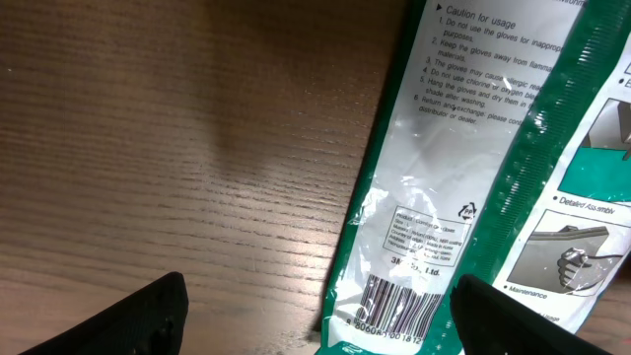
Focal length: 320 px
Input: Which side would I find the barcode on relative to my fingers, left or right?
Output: Horizontally, the barcode is offset from the gripper to the right.
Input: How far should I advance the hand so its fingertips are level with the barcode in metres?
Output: Depth-wise, along the approach, the barcode lies in front of the fingers by 0.04 metres.
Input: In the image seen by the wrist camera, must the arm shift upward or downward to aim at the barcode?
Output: In my own camera frame, to point at the barcode I have to go down.
